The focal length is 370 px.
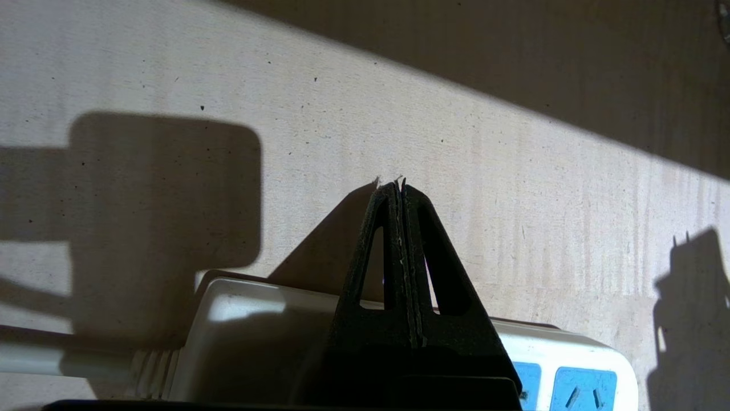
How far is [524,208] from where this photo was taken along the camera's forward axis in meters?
0.16

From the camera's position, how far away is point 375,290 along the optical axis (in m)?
0.13

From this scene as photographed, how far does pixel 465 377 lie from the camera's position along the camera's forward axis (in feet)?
0.22

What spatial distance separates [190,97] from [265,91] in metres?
0.02

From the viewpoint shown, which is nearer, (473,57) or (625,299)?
(473,57)

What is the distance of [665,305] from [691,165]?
3.26 inches

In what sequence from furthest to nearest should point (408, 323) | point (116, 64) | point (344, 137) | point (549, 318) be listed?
point (549, 318) > point (344, 137) > point (116, 64) > point (408, 323)

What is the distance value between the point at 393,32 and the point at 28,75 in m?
0.11

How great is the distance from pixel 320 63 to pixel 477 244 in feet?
0.31

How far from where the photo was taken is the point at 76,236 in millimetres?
99

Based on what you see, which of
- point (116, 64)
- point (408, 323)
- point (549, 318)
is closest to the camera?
point (408, 323)

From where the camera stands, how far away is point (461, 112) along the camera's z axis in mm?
151

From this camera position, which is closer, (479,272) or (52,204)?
(52,204)

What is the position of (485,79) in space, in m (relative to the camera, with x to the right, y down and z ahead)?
(0.051, -0.056, 0.156)

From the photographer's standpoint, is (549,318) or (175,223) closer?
(175,223)

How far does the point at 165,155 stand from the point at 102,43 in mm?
35

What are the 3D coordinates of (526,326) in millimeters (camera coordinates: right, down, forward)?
(68, 49, 155)

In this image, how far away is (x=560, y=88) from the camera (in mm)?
172

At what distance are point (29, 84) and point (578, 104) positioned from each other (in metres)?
0.21

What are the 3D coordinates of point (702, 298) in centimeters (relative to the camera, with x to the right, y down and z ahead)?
(19.9, 5.1, 21.2)

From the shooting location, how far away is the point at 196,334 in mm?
103

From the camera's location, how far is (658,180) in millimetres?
199

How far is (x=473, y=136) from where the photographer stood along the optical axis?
0.15 meters
